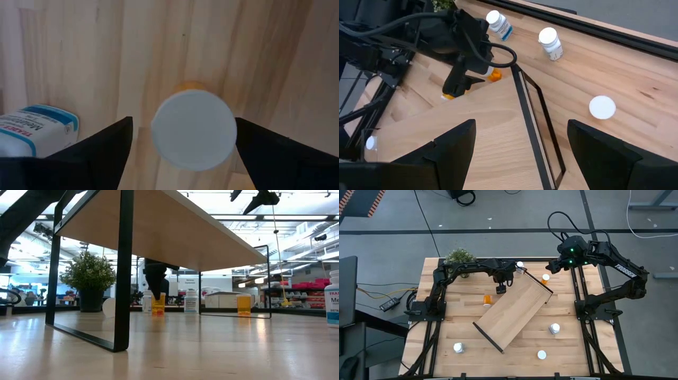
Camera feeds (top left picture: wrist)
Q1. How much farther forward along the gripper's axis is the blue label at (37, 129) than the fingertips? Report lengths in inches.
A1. 0.6 in.

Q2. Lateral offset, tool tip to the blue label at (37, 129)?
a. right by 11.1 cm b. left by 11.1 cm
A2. b

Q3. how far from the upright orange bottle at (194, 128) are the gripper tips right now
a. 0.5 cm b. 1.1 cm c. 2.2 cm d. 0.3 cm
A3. c

